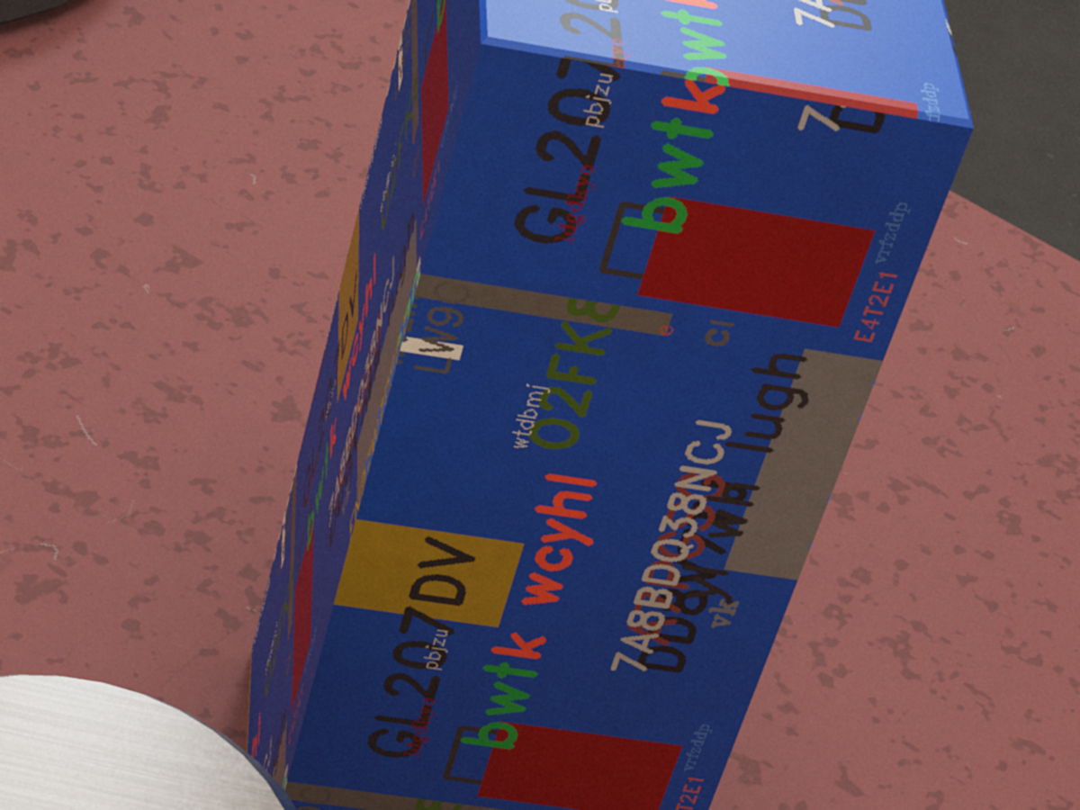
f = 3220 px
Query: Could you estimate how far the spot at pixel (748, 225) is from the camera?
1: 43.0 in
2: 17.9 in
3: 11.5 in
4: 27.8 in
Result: 2: 17.9 in
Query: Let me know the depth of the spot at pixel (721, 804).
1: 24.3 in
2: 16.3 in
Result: 1: 24.3 in
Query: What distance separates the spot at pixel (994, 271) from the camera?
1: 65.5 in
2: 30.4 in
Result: 2: 30.4 in
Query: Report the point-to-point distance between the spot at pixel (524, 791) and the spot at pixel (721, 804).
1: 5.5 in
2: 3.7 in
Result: 2: 3.7 in
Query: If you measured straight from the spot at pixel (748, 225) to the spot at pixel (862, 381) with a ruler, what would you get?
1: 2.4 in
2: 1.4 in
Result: 2: 1.4 in
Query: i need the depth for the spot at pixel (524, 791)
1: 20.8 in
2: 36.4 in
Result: 1: 20.8 in
